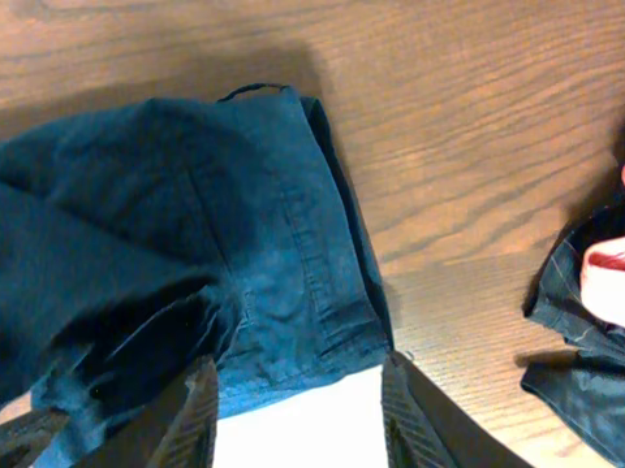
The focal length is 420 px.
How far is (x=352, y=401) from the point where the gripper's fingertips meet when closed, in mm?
276

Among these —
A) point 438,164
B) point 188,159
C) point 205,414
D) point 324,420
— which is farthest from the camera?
point 324,420

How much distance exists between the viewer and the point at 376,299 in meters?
0.308

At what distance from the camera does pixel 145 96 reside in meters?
0.306

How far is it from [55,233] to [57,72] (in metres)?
0.129

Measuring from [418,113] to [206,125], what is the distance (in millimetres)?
150

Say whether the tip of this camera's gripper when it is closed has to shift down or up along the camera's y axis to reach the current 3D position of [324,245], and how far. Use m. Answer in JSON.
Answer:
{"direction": "up", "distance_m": 0.027}

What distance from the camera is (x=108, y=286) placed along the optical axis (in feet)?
0.838

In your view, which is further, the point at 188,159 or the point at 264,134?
the point at 188,159

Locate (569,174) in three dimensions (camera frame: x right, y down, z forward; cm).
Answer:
(18.7, -4.3, 31.3)

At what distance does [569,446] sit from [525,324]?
4.53 inches

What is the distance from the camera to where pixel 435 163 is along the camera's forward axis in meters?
0.313

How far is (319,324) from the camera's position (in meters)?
0.300

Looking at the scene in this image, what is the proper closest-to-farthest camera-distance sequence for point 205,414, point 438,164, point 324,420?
point 205,414, point 438,164, point 324,420

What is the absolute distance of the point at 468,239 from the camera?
1.059 ft

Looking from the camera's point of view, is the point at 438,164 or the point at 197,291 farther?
the point at 438,164

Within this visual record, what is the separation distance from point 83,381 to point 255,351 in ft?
0.371

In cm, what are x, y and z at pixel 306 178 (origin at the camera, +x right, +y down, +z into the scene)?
(-0.4, -3.7, 28.0)

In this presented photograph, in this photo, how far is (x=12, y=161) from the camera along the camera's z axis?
27.4 centimetres

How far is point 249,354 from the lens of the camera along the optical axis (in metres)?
0.308

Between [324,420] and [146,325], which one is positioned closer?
[146,325]

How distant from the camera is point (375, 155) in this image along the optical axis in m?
0.312

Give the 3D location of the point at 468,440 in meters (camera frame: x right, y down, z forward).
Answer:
(0.023, 0.030, 0.063)

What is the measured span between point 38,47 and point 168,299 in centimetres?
21.3

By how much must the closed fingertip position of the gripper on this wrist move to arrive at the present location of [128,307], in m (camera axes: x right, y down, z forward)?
(-0.110, 0.011, 0.162)

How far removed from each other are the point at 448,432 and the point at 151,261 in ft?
0.793

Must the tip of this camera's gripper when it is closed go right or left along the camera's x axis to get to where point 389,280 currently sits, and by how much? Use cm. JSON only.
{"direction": "right", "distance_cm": 6.3}
